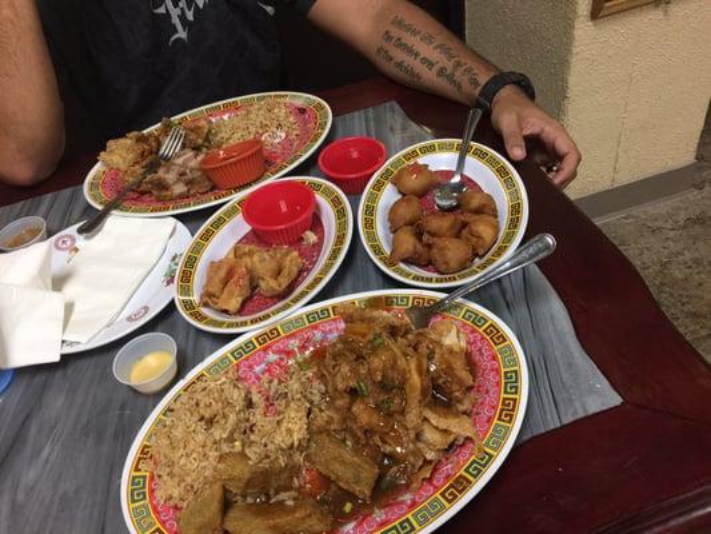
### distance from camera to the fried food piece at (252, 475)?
I'd estimate 57.6 centimetres.

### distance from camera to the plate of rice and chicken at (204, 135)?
I'd estimate 89.9 centimetres.

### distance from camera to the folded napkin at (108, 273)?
I'd estimate 75.5 centimetres.

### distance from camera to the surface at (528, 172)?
I'd estimate 76.3 centimetres.

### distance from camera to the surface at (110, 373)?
I'd estimate 67.6 centimetres.

